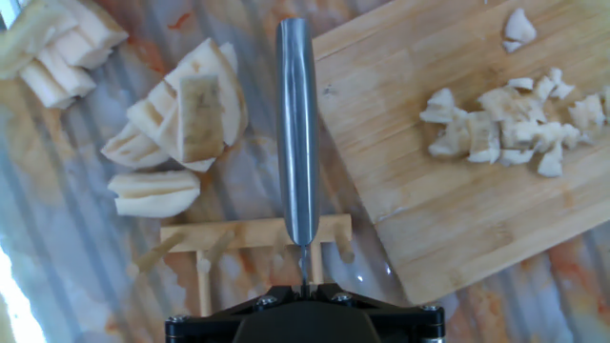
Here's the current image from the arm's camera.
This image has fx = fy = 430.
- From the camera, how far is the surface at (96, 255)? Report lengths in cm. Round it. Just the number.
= 37
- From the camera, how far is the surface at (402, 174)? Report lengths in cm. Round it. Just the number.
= 35
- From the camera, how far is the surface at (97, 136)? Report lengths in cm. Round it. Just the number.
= 37
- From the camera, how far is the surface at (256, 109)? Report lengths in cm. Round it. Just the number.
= 37
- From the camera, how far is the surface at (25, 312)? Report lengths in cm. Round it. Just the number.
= 37
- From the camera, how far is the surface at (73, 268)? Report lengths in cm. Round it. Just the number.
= 37
